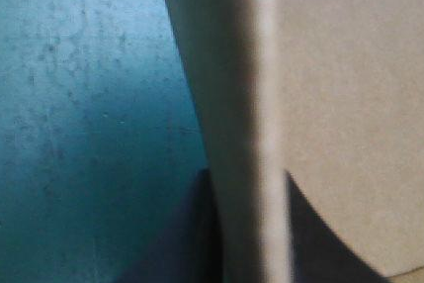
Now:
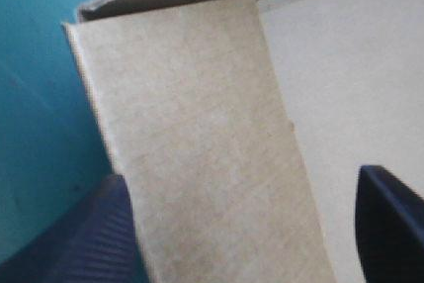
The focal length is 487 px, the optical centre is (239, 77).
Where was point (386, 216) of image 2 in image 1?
on the gripper
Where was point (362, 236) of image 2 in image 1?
on the gripper
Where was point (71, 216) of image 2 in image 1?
on the gripper
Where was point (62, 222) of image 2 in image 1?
on the gripper
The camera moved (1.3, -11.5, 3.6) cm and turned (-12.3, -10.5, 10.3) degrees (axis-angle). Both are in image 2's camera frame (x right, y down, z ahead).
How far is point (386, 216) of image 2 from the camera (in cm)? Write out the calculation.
Match in image 1: it moves with the camera, so can't triangulate
Depth ≈ 9.7 cm
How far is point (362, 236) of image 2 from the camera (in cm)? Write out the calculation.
Match in image 1: it moves with the camera, so can't triangulate
Depth ≈ 11.4 cm
